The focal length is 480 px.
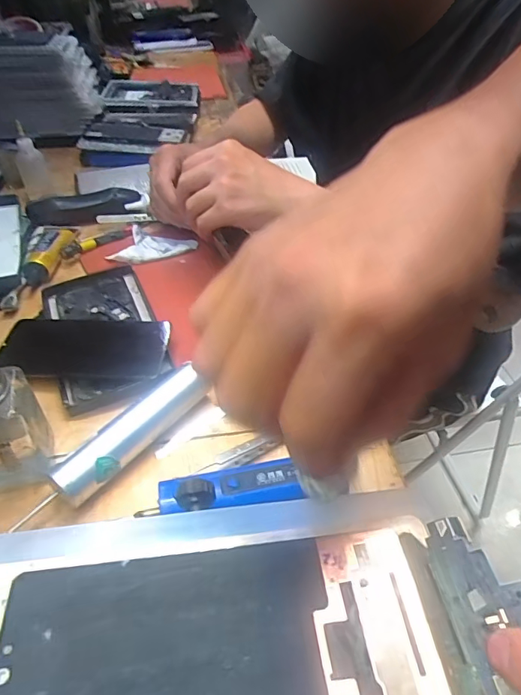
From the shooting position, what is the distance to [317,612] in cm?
17.5

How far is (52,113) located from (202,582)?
787 mm

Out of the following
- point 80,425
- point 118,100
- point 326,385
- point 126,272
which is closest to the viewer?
point 326,385

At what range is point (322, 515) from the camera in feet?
0.67

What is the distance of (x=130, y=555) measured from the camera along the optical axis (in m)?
0.19

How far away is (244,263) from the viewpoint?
17.8 centimetres

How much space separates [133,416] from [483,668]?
0.28m

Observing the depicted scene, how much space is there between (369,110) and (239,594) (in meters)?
0.55

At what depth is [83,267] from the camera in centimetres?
55.8

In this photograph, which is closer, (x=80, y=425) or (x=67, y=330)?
(x=80, y=425)

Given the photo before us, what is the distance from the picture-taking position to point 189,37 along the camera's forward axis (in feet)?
4.09

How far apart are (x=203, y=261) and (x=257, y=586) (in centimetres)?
44.4

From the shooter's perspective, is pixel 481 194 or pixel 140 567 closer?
pixel 481 194

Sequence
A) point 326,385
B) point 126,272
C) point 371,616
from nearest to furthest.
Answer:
point 326,385
point 371,616
point 126,272

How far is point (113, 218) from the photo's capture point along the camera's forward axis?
0.61 m

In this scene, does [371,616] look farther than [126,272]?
No

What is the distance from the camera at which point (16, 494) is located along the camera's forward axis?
34.9cm

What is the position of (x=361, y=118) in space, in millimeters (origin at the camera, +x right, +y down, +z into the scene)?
(122, -276, 574)

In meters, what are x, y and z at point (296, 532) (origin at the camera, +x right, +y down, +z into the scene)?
(0.015, 0.077, 0.199)

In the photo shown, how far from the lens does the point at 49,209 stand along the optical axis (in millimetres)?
593

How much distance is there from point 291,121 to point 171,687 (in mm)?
739

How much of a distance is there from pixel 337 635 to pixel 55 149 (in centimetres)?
78.9

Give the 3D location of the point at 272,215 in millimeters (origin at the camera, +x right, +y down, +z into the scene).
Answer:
(11, -128, 461)
